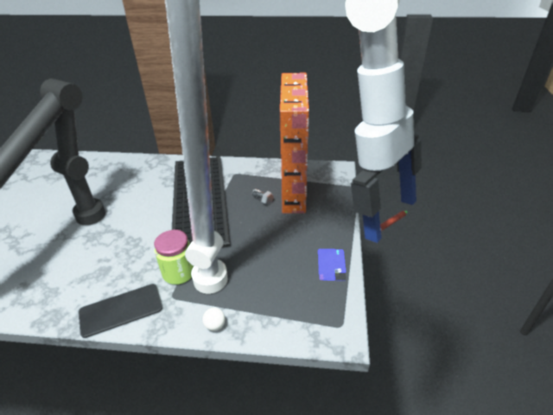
Operator: How far back from the lens is the bolt at <263, 196>? I need it in cm. Format: JSON
Robot: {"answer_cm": 101.0}
Operator: How much distance separates the camera from the surface at <221, 204>? I need it in cm. Format: JSON
Robot: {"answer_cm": 100.7}
Operator: Find the distance between the surface at <206, 297> and the camera. I need it in cm. Format: JSON
Robot: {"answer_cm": 81.3}
Operator: Please compute the straight-line distance between the ball at <213, 319> and the bolt at <263, 196>. I need it in cm. Format: JSON
Robot: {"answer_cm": 36.7}
Operator: how far away is the box at <294, 142> from the camera in this shot
I need it in cm. Format: JSON
Robot: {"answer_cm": 87.3}
Operator: Tell me how far into the scene the ball at <213, 319> sits, measured from the camera. I need it in cm. Format: JSON
Robot: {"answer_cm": 73.2}
